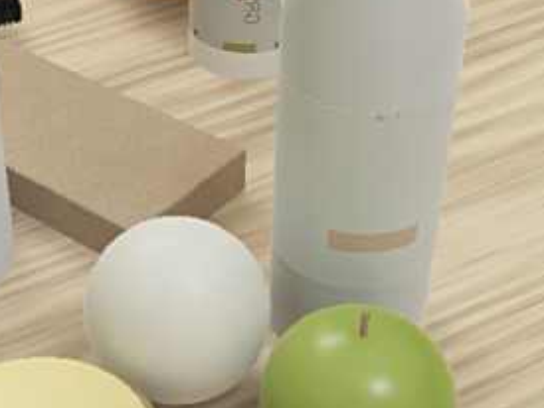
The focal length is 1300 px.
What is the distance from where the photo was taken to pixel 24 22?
68.2cm

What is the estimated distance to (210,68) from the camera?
25.44 inches

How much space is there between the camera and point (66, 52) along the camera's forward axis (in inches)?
25.96

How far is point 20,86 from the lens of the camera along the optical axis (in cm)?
59.3

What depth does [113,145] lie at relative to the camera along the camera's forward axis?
559mm

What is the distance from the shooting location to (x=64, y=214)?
537 millimetres
